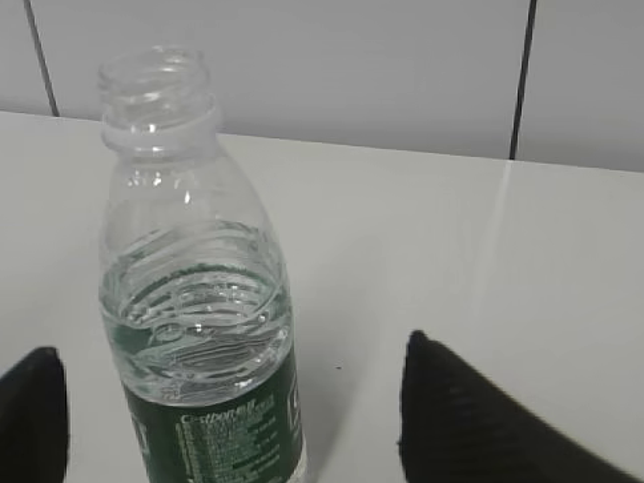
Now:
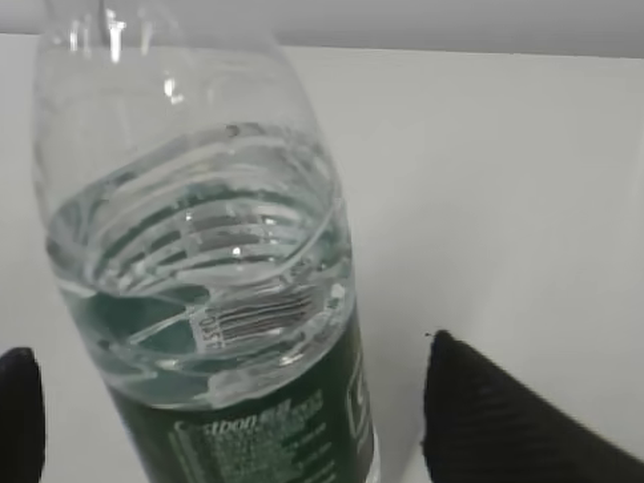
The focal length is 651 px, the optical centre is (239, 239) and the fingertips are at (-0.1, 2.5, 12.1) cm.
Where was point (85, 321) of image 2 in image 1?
[116, 342]
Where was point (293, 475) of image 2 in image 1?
[254, 453]
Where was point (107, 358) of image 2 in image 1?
[129, 371]
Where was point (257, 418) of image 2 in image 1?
[234, 411]
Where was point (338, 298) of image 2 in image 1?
[281, 339]
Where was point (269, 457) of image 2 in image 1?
[240, 439]
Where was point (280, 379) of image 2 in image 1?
[246, 387]
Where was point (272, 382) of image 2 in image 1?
[241, 389]
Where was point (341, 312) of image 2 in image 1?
[282, 348]
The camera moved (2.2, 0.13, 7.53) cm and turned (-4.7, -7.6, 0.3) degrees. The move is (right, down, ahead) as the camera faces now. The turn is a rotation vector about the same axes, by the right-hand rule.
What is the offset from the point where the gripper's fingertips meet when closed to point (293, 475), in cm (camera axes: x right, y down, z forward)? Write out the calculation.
Match in image 1: (254, 453)
Lens distortion: small
Corrected for the turn = (254, 453) rotated by (4.7, 7.6, -0.3) degrees = (341, 397)
Parallax in y = 397 - 475 = -78 px
Pixels from centre = 397 - 239 = 158 px
Depth = (focal length * move down - pixels from centre * move ahead) / parallax = (651 * 0.13 - 158 * 7.53) / (-78) = (84.63 - 1189.74) / (-78) = -1105.11 / (-78) = 14.2 cm
Right of the camera = (x - centre x) * depth / focal length = (293 - 239) * 14.2 / 651 = 1.2 cm
Down from the camera = (y - centre y) * depth / focal length = (475 - 239) * 14.2 / 651 = 5.1 cm
From the fingertips = (right, down, depth) - fingertips = (1.2, 5.1, 14.2) - (-0.1, 2.5, 12.1) = (1.3, 2.6, 2.1) cm
Would closing now pinch that exact spot? no
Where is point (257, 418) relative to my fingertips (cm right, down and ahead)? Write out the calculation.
Match in image 1: (234, 411)
Lens distortion: small
Corrected for the turn = (234, 411) rotated by (4.7, 7.6, -0.3) degrees = (321, 356)
Parallax in x = 321 - 257 = 64 px
Pixels from centre = 321 - 239 = 82 px
Depth = (focal length * move right - pixels from centre * move ahead) / parallax = (651 * 2.2 - 82 * 7.53) / 64 = (1432.2 - 617.46) / 64 = 814.74 / 64 = 12.7 cm
Right of the camera = (x - centre x) * depth / focal length = (257 - 239) * 12.7 / 651 = 0.4 cm
Down from the camera = (y - centre y) * depth / focal length = (418 - 239) * 12.7 / 651 = 3.5 cm
From the fingertips = (right, down, depth) - fingertips = (0.4, 3.5, 12.7) - (-0.1, 2.5, 12.1) = (0.5, 1.0, 0.6) cm
Would closing now pinch that exact spot? maybe
